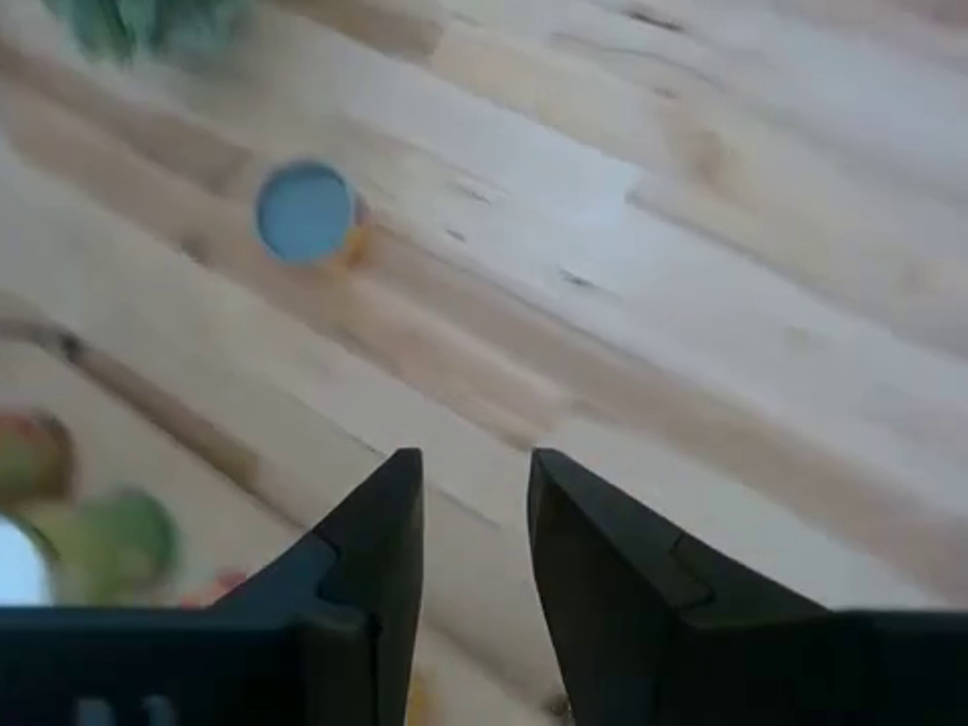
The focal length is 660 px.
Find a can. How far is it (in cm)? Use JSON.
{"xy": [311, 208], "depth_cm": 40.0}
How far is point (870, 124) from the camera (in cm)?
34.7
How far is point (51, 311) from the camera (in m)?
0.479
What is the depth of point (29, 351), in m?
0.429
